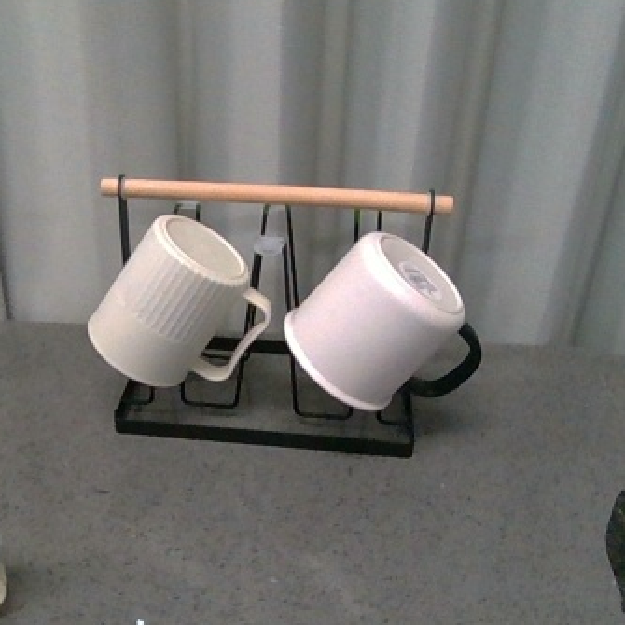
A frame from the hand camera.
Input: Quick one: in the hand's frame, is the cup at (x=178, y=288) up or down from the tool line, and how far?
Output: down: 141 mm
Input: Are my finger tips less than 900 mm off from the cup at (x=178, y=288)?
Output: yep
